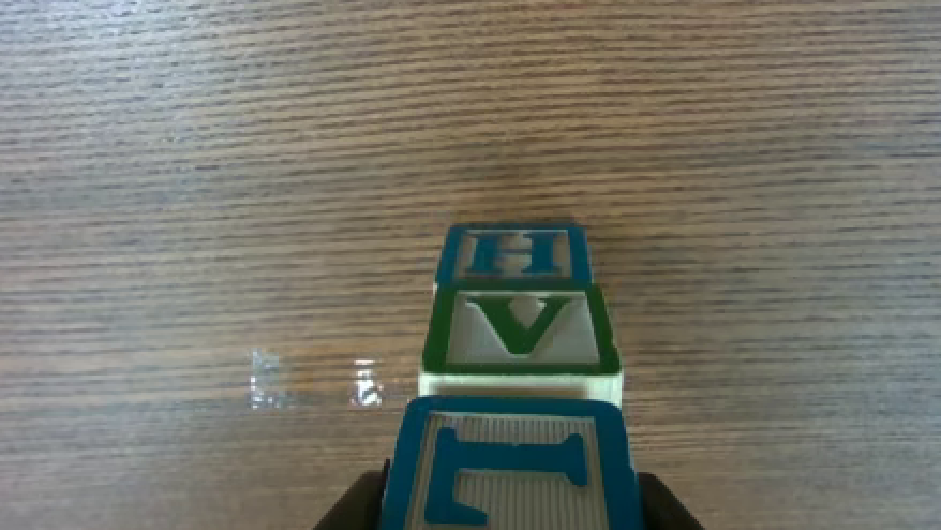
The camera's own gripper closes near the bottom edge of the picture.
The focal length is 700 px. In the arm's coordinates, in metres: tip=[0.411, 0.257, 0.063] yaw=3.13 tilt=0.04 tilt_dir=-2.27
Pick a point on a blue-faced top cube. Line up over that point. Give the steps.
Blue-faced top cube: pixel (521, 252)
Going straight down, the gripper lands at: (506, 280)
Gap right in the image: about 0.002 m
Gap up in the image: about 0.017 m
Image right, in the arm's axes = (cos(yaw), sin(yaw)) = (cos(3.13), sin(3.13)) = (-1.000, 0.012)
Image up, in the arm's axes = (-sin(yaw), cos(yaw)) = (-0.012, -1.000)
Move = gap right * image right + gap up * image up = 0.002 * (-1.000, 0.012) + 0.017 * (-0.012, -1.000) = (-0.002, -0.017) m
New position = tip + move = (0.411, 0.257) + (-0.002, -0.017) = (0.409, 0.240) m
Distance to move = sqrt((-0.002)^2 + (-0.017)^2) = 0.017 m
Lined up before moving (within 0.02 m)? 0.017 < 0.02, so yes
